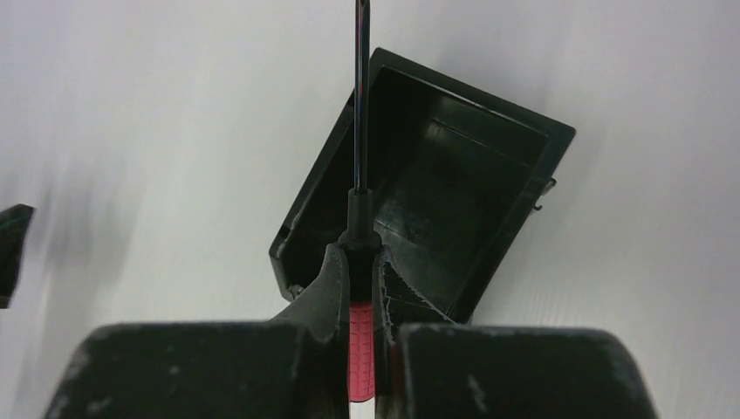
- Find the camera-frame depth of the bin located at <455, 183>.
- About 27.7 centimetres
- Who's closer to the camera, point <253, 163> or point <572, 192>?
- Point <572, 192>
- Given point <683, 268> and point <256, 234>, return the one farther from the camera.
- Point <256, 234>
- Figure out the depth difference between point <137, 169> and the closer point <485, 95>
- About 17.1 centimetres
